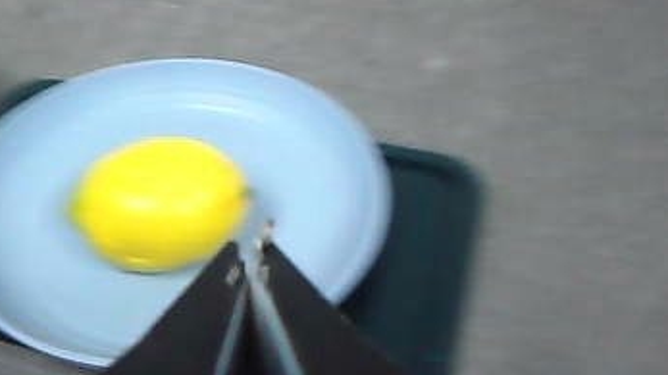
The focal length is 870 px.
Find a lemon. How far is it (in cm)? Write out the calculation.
Location: (162, 200)
Opposite edges: (82, 231), (241, 173)
Size in pixels = √((241 - 82)² + (231 - 173)²) = 169 px
Real size ≈ 7.2 cm
Distance from the camera = focal length × real size / size in pixels = 870 × 7.2 / 169 = 37.1 cm
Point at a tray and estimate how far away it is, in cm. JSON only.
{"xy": [407, 302], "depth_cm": 38.3}
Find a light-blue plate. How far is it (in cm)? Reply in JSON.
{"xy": [16, 258], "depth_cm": 39.2}
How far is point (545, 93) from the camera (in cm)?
50.3
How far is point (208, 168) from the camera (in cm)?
37.2
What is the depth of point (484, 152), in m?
0.465
